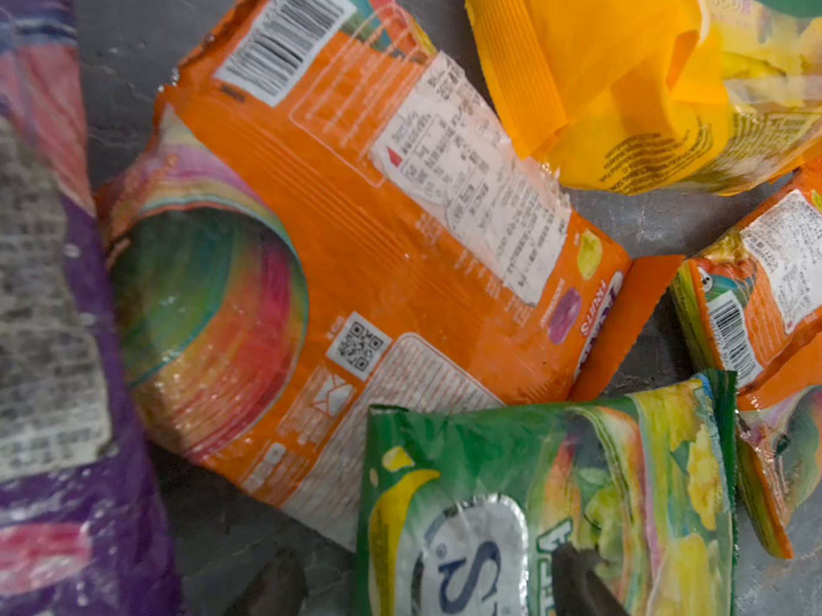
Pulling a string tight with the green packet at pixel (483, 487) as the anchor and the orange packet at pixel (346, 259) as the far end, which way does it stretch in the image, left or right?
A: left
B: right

A

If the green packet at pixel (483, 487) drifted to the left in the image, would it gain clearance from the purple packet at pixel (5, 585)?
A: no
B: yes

A

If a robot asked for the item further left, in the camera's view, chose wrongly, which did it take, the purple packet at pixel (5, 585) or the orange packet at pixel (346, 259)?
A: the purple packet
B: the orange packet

B

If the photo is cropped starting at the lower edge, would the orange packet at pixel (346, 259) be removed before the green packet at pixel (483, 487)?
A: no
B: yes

A

